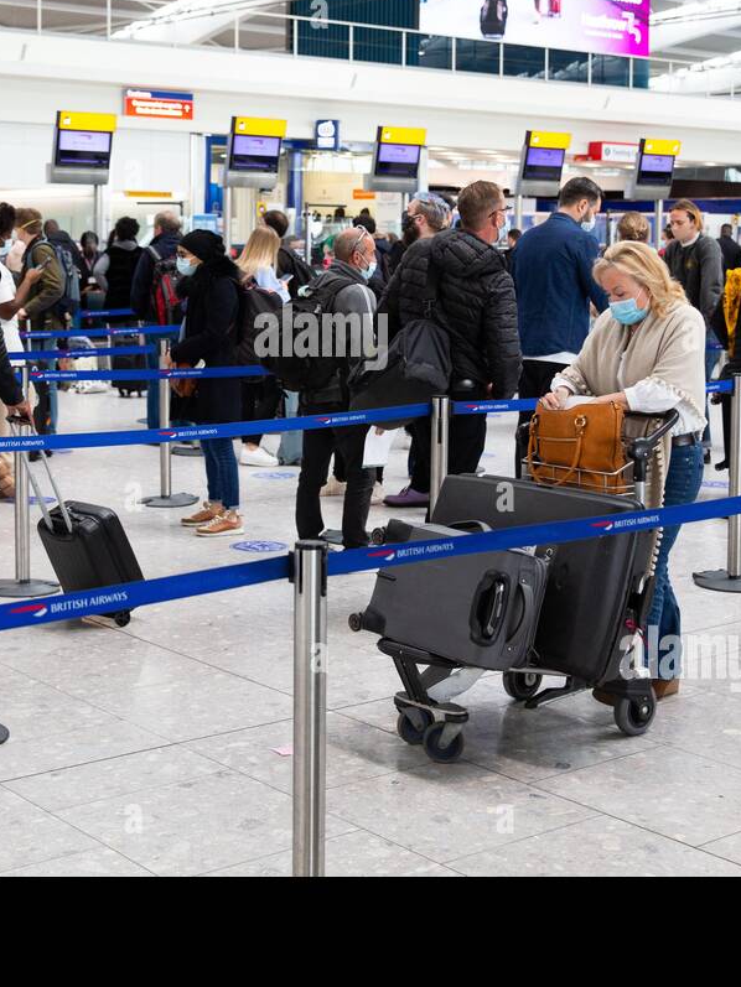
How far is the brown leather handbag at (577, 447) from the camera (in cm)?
449.6
